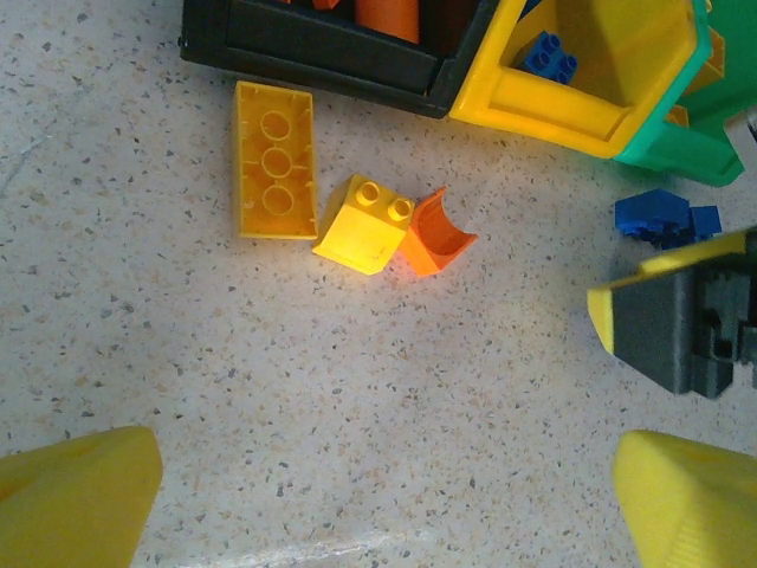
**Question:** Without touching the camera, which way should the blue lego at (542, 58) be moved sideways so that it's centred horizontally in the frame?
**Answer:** left

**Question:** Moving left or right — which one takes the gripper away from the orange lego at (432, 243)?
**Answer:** left

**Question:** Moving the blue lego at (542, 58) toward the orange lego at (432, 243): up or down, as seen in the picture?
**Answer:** down

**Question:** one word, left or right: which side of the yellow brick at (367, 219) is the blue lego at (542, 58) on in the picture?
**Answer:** right

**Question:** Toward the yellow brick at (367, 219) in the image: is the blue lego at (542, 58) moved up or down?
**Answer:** down

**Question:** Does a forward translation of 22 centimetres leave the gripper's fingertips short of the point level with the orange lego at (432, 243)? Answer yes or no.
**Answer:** no

